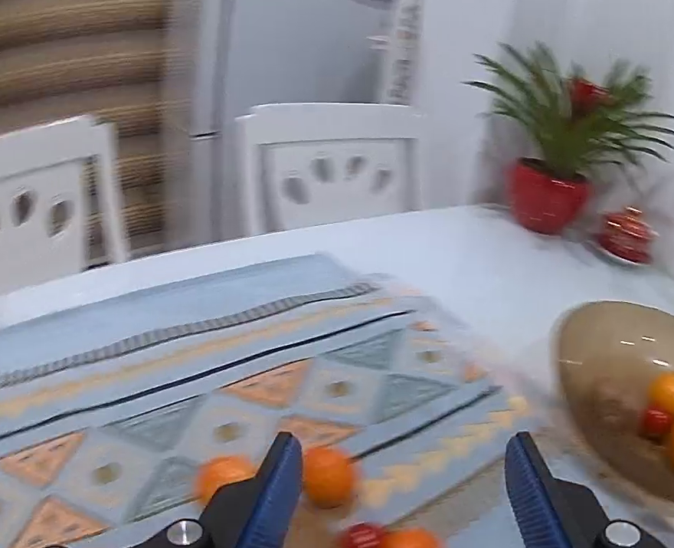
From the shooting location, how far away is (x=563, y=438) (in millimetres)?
349

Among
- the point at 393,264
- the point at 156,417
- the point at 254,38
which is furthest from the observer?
the point at 254,38

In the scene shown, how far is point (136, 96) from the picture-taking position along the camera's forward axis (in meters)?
1.562

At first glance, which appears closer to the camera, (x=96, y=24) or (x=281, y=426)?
(x=281, y=426)

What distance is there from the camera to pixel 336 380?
0.397 m

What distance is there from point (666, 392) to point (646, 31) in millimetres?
697

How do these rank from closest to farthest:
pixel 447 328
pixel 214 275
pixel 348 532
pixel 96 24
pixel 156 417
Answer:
1. pixel 348 532
2. pixel 156 417
3. pixel 447 328
4. pixel 214 275
5. pixel 96 24

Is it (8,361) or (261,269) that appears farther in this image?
(261,269)

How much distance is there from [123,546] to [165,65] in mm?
1544

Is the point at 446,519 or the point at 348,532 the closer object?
the point at 348,532

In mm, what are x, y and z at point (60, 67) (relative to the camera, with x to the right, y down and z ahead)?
(-999, -749, 1357)

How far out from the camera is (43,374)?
1.194ft

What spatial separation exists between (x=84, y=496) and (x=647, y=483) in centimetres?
41.3

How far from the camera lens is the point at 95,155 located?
0.643 meters

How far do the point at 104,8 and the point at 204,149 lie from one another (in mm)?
832

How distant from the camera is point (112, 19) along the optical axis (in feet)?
4.536

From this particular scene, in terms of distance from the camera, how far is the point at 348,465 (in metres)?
0.287

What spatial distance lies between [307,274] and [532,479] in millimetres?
496

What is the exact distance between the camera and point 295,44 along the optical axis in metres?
1.123

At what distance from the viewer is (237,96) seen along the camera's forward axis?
1.128 meters

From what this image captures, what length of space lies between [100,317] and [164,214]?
4.482ft

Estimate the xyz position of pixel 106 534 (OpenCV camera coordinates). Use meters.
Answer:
(-0.158, 0.162, 0.249)

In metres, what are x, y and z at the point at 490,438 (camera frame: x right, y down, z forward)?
(0.122, 0.132, 0.351)
